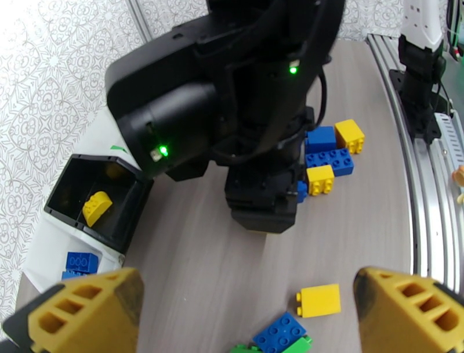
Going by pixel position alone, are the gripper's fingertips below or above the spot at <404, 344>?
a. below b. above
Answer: b
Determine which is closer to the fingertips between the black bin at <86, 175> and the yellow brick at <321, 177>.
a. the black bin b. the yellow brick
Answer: b
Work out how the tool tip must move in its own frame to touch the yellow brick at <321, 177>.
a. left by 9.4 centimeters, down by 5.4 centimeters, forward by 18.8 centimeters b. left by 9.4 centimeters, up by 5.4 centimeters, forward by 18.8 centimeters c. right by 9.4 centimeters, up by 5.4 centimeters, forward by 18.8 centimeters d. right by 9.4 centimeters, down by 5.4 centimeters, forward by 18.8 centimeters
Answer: d
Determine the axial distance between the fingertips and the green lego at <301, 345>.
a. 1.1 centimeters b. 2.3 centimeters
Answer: b
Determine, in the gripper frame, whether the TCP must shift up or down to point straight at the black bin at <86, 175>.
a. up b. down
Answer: b
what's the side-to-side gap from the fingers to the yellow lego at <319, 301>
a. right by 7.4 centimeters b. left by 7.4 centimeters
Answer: a
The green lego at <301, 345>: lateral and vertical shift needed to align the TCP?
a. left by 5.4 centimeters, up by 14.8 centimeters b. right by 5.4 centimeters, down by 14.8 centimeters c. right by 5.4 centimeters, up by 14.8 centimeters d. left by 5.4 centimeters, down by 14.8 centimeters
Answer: b
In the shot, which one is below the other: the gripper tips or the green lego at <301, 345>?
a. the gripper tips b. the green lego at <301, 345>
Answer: b
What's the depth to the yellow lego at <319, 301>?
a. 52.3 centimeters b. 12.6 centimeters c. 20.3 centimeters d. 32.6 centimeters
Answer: c
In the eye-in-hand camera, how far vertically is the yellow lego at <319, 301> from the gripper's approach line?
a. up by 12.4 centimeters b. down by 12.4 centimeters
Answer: b
